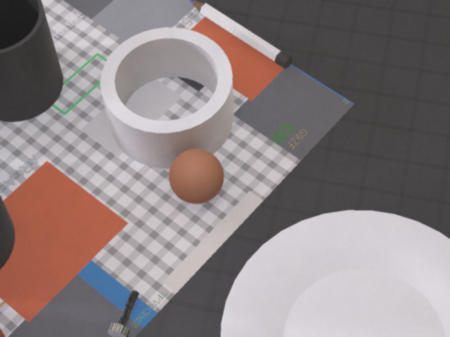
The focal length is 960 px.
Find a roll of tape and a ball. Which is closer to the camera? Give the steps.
Roll of tape: pixel (158, 63), depth ≈ 74.9 cm
Ball: pixel (196, 176), depth ≈ 67.2 cm
Comparison: 67.2 < 74.9
Closer: ball
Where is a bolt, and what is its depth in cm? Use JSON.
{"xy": [124, 317], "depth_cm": 64.8}
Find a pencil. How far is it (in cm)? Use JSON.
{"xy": [244, 34], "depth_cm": 77.3}
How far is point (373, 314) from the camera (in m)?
0.649
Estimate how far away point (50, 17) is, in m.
0.803
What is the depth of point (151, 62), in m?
0.745
